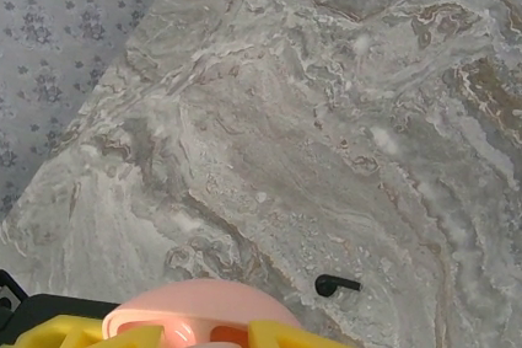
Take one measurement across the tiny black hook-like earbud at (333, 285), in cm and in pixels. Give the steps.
Real span ≈ 3.2 cm
Opposite edges: (315, 285), (360, 285)
Apparent span = 360 - 315 = 45 px
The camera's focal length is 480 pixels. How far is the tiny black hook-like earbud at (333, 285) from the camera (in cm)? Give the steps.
Distance from the camera = focal length × real span / apparent span = 480 × 3.2 / 45 = 34.1 cm
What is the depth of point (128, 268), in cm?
47.8
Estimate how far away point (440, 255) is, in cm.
32.0
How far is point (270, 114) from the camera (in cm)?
46.8
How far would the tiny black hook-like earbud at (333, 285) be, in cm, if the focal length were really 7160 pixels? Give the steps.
Distance from the camera = focal length × real span / apparent span = 7160 × 3.2 / 45 = 509.2 cm
